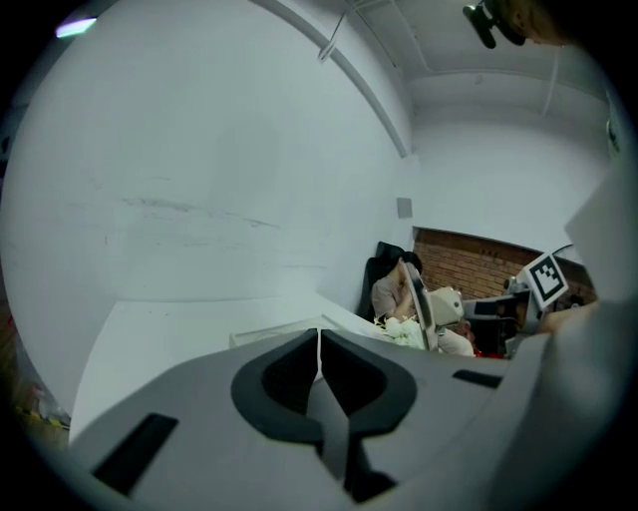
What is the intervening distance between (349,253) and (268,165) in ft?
2.256

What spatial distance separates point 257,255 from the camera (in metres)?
0.544

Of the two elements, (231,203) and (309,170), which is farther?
(309,170)

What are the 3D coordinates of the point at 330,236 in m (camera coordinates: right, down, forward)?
(0.059, -0.102, 0.806)

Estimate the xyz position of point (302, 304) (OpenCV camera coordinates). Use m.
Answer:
(-0.073, 0.215, 0.626)

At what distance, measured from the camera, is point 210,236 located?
417 mm

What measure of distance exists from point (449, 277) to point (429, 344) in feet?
5.265

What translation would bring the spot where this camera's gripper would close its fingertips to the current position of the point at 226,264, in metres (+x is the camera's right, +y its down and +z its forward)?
(-0.325, -0.018, 0.359)

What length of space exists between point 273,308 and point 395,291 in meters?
0.882

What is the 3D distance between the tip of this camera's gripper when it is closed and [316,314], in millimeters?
489

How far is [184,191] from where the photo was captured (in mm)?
334

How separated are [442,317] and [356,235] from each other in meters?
0.824

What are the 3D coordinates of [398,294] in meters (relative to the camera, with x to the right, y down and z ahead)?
(0.578, 0.295, 1.013)

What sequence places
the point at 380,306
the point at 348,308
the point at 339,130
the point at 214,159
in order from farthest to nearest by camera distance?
the point at 348,308, the point at 380,306, the point at 339,130, the point at 214,159

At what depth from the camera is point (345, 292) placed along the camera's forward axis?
3.397 ft

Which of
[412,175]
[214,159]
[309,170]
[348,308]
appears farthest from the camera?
[412,175]

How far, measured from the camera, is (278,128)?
1.563 ft

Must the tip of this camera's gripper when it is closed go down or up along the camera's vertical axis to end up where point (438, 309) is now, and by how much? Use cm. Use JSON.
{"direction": "down", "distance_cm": 3.6}

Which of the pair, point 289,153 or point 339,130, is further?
point 339,130

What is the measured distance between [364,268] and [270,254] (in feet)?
2.643

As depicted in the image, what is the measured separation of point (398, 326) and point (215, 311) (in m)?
0.560

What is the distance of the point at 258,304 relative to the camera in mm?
528

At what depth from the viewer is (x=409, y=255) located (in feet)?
3.623

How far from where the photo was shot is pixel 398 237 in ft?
4.916

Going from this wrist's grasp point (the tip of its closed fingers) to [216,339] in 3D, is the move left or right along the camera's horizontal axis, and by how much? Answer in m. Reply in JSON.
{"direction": "left", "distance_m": 0.257}

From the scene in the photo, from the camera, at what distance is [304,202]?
642 millimetres

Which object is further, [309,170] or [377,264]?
[377,264]
